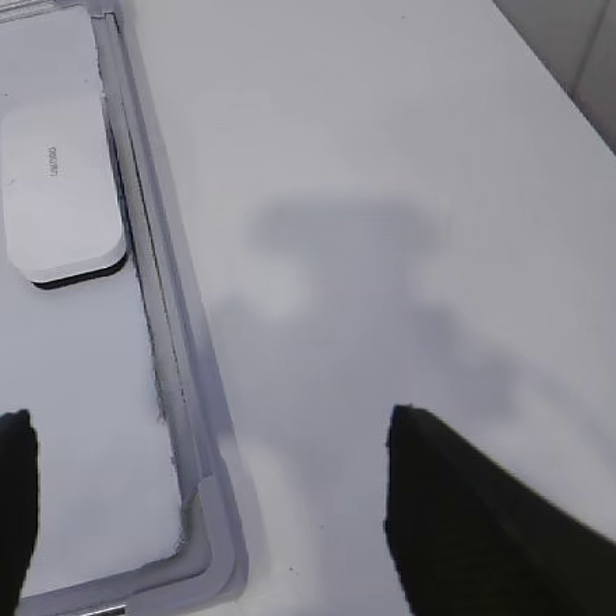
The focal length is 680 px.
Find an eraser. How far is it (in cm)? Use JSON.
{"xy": [55, 189], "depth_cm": 37.9}
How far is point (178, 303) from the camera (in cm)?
35.4
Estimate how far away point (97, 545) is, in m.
0.29
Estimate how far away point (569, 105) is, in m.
0.41
